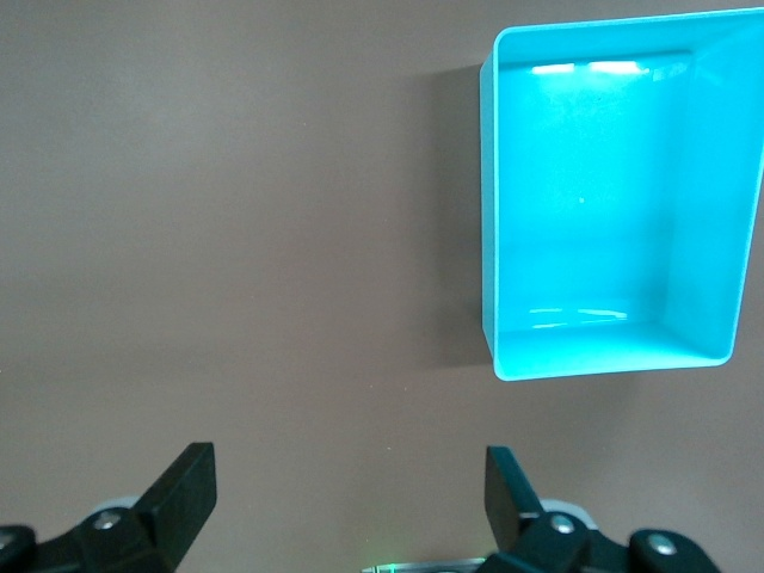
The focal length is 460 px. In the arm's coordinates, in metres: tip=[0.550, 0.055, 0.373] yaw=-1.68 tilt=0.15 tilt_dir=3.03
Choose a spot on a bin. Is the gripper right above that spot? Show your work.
Bin: pixel (597, 351)
Where the gripper would land: (372, 254)
Error right in the picture ≈ 0.241 m
Error up in the picture ≈ -0.096 m
Picture right, in the arm's axes = (cos(yaw), sin(yaw)) = (cos(-1.68), sin(-1.68)) = (-0.109, -0.994)
Picture up, in the arm's axes = (-sin(yaw), cos(yaw)) = (0.994, -0.109)
Move = error right × picture right + error up × picture up = 0.241 × (-0.109, -0.994) + (-0.096) × (0.994, -0.109) = (-0.122, -0.229) m
New position = tip + move = (0.550, 0.055) + (-0.122, -0.229) = (0.428, -0.174) m
Distance to move = √((-0.122)² + (-0.229)²) = 0.259 m
Lined up (within 0.02 m)? 0.259 ≥ 0.02, so no
